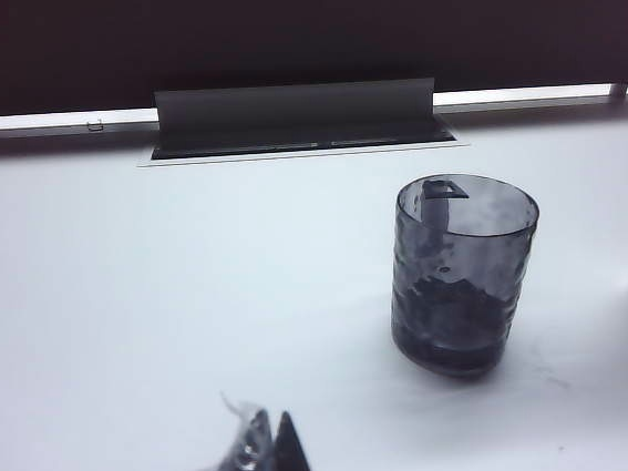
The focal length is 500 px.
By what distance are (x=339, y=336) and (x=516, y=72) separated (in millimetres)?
543

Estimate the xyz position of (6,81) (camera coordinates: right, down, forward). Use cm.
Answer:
(-37.7, -18.9, 62.1)

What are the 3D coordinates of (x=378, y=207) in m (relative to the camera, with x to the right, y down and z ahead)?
(0.061, -0.026, 0.477)

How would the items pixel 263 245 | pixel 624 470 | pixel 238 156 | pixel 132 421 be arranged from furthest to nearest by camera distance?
pixel 238 156 → pixel 263 245 → pixel 132 421 → pixel 624 470

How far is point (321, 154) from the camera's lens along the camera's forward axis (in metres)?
0.590

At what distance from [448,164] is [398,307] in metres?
0.302

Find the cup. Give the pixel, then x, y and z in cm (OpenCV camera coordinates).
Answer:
(464, 279), at (8.0, 2.3, 26.5)

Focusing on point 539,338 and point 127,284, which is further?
point 127,284

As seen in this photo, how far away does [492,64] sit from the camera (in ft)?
2.262

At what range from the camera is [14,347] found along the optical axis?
32.7 centimetres

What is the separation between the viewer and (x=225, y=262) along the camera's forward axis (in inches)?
15.91

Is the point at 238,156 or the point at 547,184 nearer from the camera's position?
the point at 547,184

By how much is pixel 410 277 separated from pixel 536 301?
129mm

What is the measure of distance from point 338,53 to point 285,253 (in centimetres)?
35.2

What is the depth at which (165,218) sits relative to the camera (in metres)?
0.467

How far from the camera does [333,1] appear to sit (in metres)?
0.619

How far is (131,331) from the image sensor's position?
0.336 metres

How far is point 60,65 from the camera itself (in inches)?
24.38
